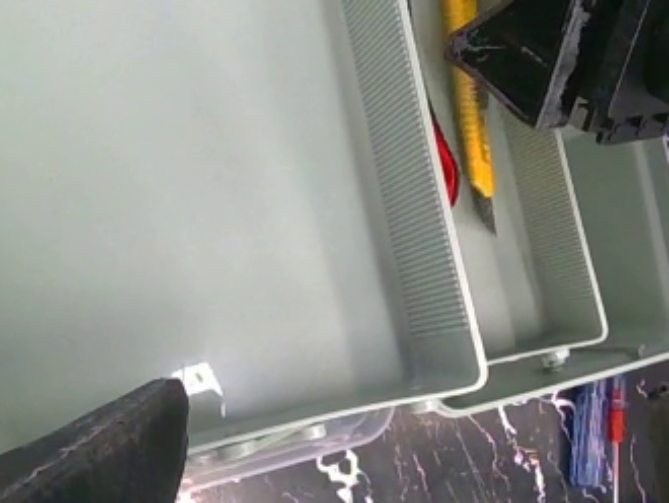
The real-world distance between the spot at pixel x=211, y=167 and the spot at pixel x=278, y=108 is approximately 4cm.
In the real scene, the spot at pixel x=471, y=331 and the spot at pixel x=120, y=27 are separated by 16cm, point to point.
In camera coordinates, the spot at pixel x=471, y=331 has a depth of 27cm.
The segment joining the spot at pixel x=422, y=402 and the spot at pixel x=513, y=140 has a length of 19cm.
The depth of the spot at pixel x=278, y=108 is 30cm.
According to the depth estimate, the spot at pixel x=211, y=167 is 29cm from the camera.
